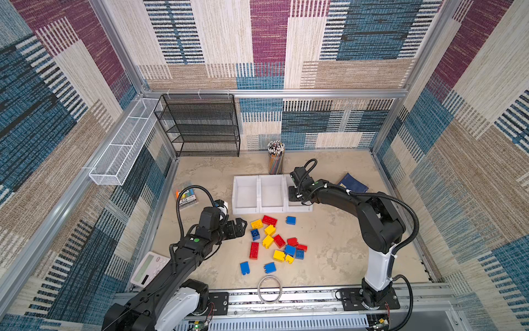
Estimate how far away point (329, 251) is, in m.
0.868
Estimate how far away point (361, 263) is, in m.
0.838
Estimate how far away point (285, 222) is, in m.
0.943
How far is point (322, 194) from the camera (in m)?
0.680
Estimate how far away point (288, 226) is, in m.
0.926
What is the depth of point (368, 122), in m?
1.130
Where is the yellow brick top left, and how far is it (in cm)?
(258, 224), 93.2 cm
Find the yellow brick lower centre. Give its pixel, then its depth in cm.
(268, 240), 87.1 cm
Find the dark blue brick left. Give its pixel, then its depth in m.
(255, 233), 0.875 m
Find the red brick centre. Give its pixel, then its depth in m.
(278, 240), 0.884 m
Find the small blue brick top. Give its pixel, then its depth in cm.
(289, 220), 94.5 cm
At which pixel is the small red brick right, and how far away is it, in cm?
(304, 248), 85.3 cm
